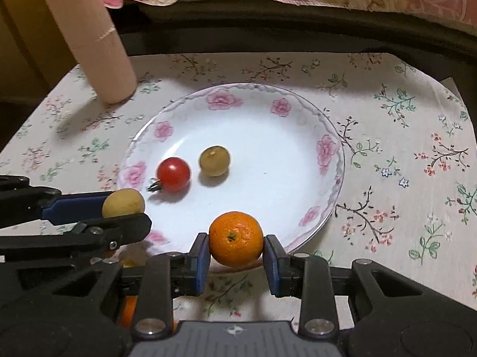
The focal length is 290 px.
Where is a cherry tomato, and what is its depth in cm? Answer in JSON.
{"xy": [173, 174], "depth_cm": 22.1}
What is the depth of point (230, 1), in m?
0.299
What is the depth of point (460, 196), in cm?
18.7
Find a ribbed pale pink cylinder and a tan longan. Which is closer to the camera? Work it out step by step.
Ribbed pale pink cylinder: pixel (88, 32), depth ≈ 25.1 cm
Tan longan: pixel (214, 160), depth ≈ 22.4 cm
Comparison: 22.4 < 25.1
Closer to the camera: tan longan
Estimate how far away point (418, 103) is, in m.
0.248
